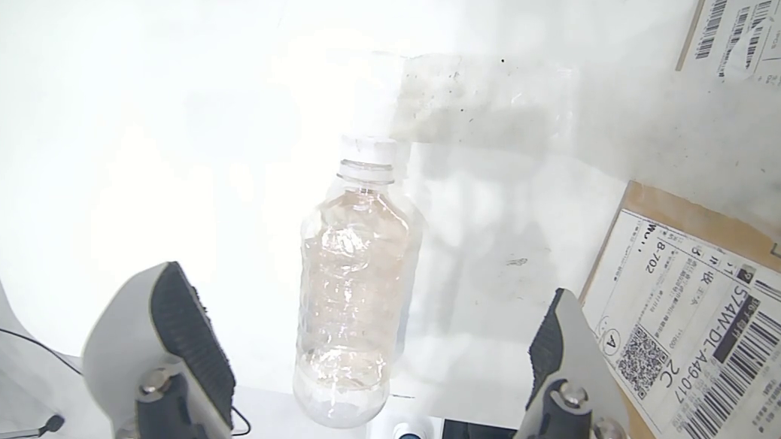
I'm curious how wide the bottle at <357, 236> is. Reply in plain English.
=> A grasp on the bottle at <357, 236> requires a jaw opening of about 5.7 cm.
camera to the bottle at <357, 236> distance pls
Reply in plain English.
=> Seen from the camera, the bottle at <357, 236> lies at a depth of 18.7 cm.
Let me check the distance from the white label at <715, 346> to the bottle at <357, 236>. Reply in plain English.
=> The vector from the white label at <715, 346> to the bottle at <357, 236> has a length of 15.9 cm.
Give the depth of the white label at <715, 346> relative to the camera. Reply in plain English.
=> Looking through the camera, the white label at <715, 346> is about 13.3 cm away.
